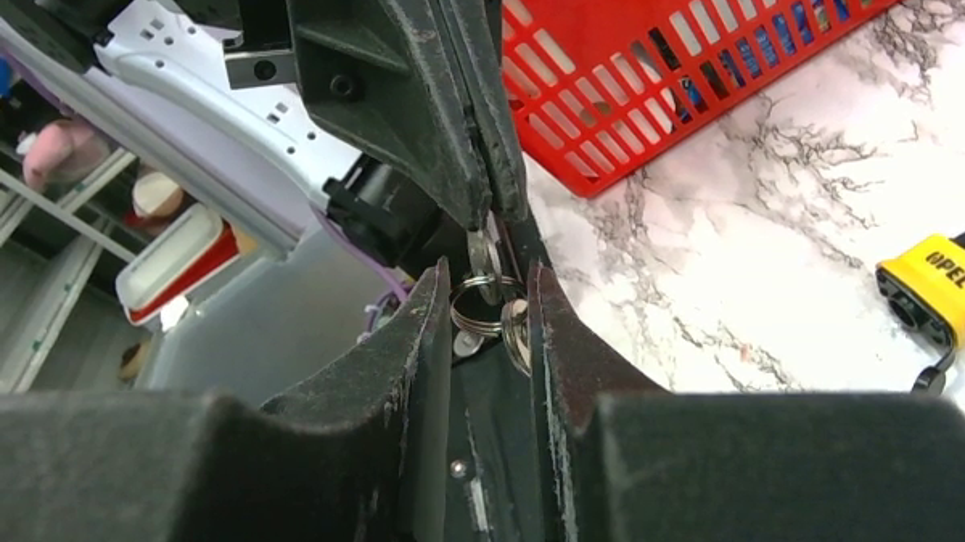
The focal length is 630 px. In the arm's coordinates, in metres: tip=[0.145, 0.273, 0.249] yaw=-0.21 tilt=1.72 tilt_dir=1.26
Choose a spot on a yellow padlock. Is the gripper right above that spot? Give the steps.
Yellow padlock: at (948, 282)
Spot straight below the gripper: below the image
Gap right in the image ≈ 0.115 m
Gap up in the image ≈ 0.100 m
Image right, in the arm's axes = (cos(yaw), sin(yaw)) = (cos(-0.21), sin(-0.21)) = (0.978, -0.208)
Image up, in the arm's axes = (-sin(yaw), cos(yaw)) = (0.208, 0.978)
Move = gap right × image right + gap up × image up = 0.115 × (0.978, -0.208) + 0.100 × (0.208, 0.978) = (0.133, 0.074) m
Goal = tip + move = (0.145, 0.273) + (0.133, 0.074) = (0.278, 0.347) m
Distance to move = √(0.133² + 0.074²) = 0.152 m
Lined up (within 0.02 m)? 0.152 ≥ 0.02, so no
